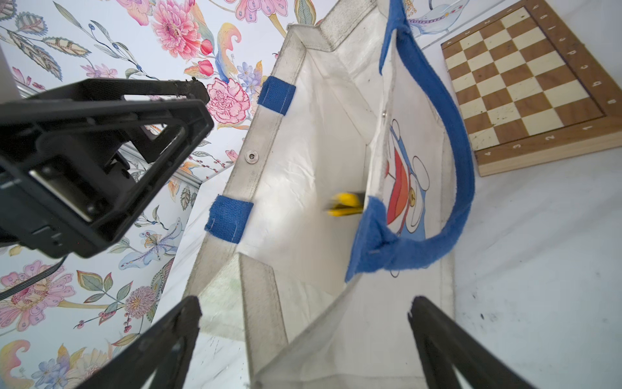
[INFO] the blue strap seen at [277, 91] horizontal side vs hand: left
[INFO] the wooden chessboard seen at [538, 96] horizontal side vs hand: right
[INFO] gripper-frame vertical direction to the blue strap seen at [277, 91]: up
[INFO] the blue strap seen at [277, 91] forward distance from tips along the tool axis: 8.6 inches
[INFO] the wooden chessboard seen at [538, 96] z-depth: 9.8 inches
